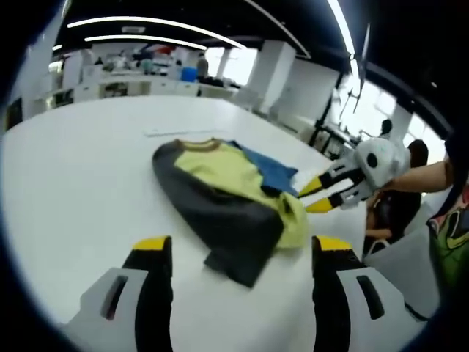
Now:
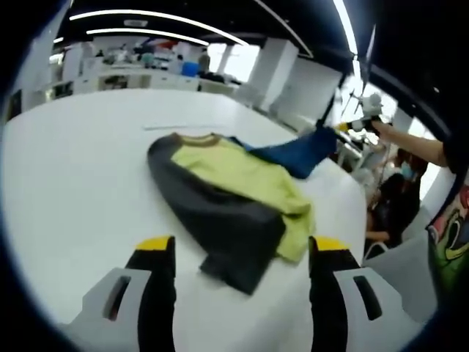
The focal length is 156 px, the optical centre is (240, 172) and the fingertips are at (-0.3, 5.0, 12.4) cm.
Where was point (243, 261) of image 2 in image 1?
[244, 256]
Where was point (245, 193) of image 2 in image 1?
[245, 194]
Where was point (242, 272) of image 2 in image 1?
[243, 266]
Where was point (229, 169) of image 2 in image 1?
[229, 172]
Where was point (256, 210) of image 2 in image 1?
[255, 209]
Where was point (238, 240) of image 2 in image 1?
[239, 237]
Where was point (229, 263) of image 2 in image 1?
[231, 259]
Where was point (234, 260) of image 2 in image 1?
[236, 256]
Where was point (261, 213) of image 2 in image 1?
[261, 212]
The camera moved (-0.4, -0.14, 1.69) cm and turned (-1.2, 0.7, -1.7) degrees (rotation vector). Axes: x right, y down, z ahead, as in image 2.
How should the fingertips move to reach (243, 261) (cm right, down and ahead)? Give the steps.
In image 1: (244, 256)
Lens distortion: too large to triangulate
Depth ~ 15.7 cm
Right of the camera ~ 0.3 cm
Down from the camera ~ 10.1 cm
From the fingertips = (right, down, depth) - fingertips = (0.3, 10.1, 15.7) - (-0.3, 5.0, 12.4) = (0.6, 5.1, 3.3) cm
Between the fingers? no
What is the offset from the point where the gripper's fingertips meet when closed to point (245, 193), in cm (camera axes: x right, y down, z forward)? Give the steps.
In image 1: (245, 194)
Lens distortion: small
With the camera's turn undone = (245, 194) rotated by (1.2, -0.7, 1.7) degrees = (242, 191)
Shift in x = 242 - 245 = -3 px, too small to triangulate
Depth ~ 23.8 cm
Right of the camera = (x - centre x) * depth / focal length = (245 - 240) * 23.8 / 156 = 0.8 cm
Down from the camera = (y - centre y) * depth / focal length = (193 - 172) * 23.8 / 156 = 3.2 cm
From the fingertips = (right, down, depth) - fingertips = (0.8, 3.2, 23.8) - (-0.3, 5.0, 12.4) = (1.1, -1.8, 11.4) cm
Between the fingers? no
